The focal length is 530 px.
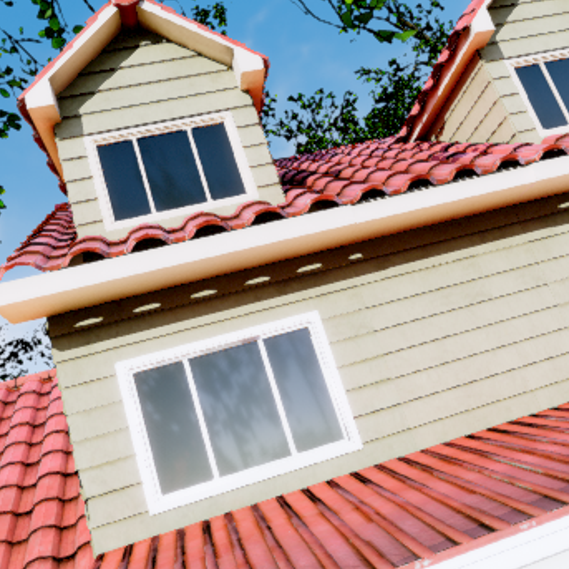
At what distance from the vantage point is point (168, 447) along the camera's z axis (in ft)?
15.3

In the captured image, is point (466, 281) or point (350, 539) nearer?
point (350, 539)

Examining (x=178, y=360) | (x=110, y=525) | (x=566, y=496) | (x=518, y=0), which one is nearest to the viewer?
(x=566, y=496)

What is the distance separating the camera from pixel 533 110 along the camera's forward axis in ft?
21.6

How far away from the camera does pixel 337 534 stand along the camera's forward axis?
337 centimetres

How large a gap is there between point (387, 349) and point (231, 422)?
1684mm

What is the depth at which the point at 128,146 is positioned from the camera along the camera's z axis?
5727 mm

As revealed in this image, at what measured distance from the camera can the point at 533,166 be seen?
5623 millimetres

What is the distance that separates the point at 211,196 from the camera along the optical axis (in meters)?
5.64

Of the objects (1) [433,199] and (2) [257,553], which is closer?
(2) [257,553]

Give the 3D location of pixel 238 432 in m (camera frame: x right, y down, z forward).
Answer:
(-0.43, 1.38, 4.80)

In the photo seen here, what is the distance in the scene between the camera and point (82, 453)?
4.52 meters

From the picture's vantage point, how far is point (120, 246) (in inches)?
196

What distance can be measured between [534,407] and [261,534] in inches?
122

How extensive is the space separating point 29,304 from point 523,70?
20.4 ft

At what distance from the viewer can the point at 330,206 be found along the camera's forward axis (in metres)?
5.71

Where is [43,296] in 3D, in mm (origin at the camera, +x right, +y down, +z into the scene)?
(-2054, 114, 4496)

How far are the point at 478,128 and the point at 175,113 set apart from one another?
3828 mm

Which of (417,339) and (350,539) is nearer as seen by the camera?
(350,539)

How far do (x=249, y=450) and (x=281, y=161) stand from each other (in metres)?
6.05

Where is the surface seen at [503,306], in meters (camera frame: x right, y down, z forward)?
(2.27, 0.25, 5.56)

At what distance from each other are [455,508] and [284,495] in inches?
68.0

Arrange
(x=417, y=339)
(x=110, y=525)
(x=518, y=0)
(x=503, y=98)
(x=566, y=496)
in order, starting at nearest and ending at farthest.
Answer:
(x=566, y=496) → (x=110, y=525) → (x=417, y=339) → (x=503, y=98) → (x=518, y=0)
